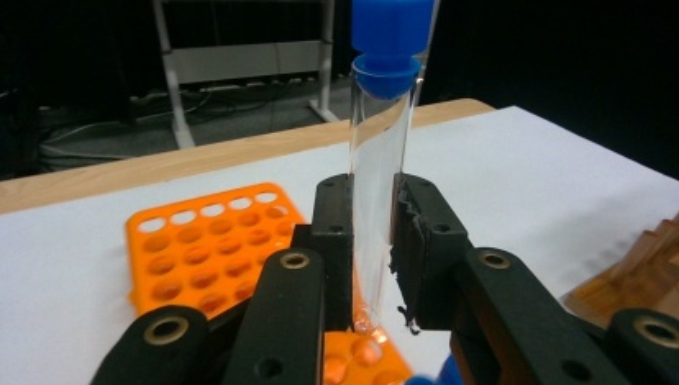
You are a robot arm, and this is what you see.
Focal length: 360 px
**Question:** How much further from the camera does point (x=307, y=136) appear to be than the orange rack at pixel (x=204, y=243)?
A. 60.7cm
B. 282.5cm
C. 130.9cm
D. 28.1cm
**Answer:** D.

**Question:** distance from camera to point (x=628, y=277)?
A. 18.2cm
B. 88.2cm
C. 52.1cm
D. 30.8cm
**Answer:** D.

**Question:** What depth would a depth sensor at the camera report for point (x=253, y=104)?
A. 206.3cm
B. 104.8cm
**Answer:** A.

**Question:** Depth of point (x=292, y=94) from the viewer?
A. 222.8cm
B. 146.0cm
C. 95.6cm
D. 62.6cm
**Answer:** A.

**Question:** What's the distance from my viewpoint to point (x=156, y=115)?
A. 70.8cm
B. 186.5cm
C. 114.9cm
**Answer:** B.

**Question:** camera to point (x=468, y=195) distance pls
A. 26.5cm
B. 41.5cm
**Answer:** B.

